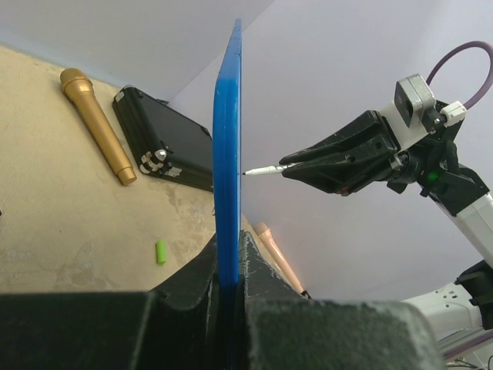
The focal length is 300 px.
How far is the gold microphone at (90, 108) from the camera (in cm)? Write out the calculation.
Physical span ≈ 23.2 cm
Endpoints: (66, 69), (135, 180)
Span in the image = √((135 - 66)² + (180 - 69)²) = 131 px
Depth = focal length · physical span / span in the image = 300 · 23.2 / 131 = 53.1 cm
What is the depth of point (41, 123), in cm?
44.2
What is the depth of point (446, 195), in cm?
41.2
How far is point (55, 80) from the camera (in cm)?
53.6
